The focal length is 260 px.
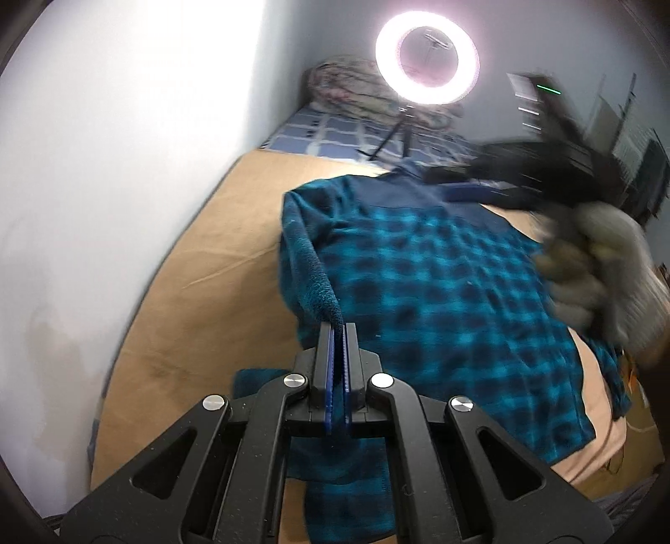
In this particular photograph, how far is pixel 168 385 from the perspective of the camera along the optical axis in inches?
8.13

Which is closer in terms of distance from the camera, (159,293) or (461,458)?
(461,458)

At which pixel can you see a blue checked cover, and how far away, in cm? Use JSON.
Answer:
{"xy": [331, 134], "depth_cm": 81.8}

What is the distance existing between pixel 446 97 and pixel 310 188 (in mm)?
475

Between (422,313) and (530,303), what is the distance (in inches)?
9.88

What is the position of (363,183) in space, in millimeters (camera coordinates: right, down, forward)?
(60, -177, 533)

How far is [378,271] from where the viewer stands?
1.186 ft

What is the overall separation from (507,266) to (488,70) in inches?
64.62

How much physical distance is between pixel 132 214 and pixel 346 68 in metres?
1.052

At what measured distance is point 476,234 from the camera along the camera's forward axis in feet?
1.609

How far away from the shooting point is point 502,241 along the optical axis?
1.647 feet

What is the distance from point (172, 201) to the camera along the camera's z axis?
1.063 feet

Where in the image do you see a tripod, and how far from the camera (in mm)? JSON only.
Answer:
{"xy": [405, 139], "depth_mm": 635}

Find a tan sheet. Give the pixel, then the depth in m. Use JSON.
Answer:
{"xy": [210, 268], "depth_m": 0.331}

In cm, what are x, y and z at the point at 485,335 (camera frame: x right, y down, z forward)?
(20.8, 9.6, 30.4)

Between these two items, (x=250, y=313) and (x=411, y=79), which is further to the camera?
(x=411, y=79)

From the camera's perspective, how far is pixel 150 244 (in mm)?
286

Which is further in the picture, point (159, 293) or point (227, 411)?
point (159, 293)

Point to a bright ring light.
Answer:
(427,57)

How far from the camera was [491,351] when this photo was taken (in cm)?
28.8

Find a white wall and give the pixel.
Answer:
[126, 147]

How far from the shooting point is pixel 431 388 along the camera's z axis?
251 millimetres
